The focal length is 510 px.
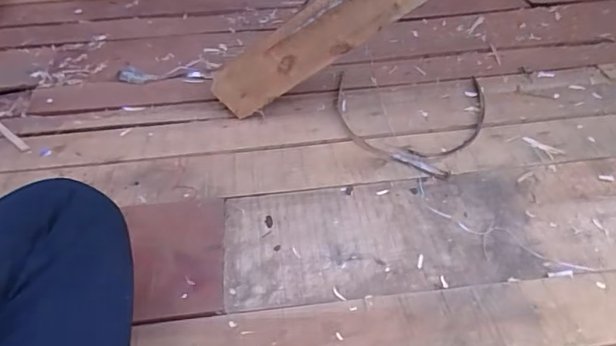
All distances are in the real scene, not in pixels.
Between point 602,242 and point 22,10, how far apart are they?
1.386m

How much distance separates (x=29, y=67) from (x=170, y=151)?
1.561 ft

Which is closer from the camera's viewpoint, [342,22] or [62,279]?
[62,279]

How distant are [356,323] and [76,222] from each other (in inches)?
12.90

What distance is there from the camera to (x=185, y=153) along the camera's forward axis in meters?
0.851

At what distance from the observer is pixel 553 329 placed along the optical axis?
58.7 cm

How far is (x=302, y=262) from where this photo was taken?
2.233 feet

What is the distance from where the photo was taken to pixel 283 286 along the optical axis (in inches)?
25.75

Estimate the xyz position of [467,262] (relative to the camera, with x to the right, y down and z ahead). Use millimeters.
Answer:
(205, 113, 666)

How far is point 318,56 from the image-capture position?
81.6 centimetres

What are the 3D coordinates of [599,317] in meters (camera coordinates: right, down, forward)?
(0.331, 0.162, 0.599)

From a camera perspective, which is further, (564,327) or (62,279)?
(564,327)

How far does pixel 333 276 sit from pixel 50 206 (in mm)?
351

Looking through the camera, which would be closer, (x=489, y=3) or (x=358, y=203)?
(x=358, y=203)

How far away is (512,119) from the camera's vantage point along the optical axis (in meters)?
0.892

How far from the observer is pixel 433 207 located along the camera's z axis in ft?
2.418

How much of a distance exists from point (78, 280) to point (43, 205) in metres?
0.078

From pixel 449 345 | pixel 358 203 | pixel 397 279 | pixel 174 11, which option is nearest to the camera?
pixel 449 345

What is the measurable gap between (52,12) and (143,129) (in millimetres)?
592

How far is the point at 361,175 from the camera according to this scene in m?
0.797

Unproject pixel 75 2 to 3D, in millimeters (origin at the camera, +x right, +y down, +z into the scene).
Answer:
(-609, -446, 1276)

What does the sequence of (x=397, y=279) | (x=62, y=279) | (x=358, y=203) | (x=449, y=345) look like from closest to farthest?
(x=62, y=279), (x=449, y=345), (x=397, y=279), (x=358, y=203)

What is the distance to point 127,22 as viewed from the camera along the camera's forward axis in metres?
1.228
